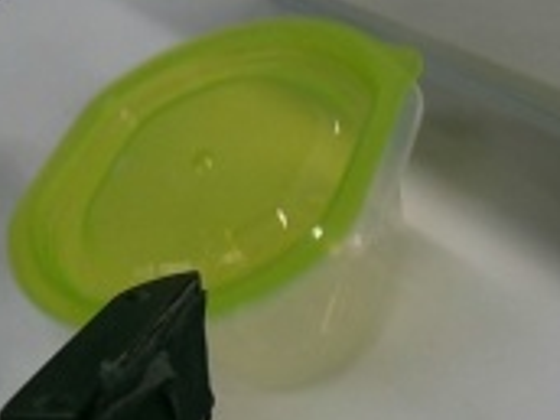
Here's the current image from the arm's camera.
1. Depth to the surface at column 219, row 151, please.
19.4cm.
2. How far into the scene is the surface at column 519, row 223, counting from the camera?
20.7cm.
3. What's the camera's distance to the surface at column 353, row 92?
18.3cm.
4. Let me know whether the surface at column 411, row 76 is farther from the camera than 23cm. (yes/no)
No.
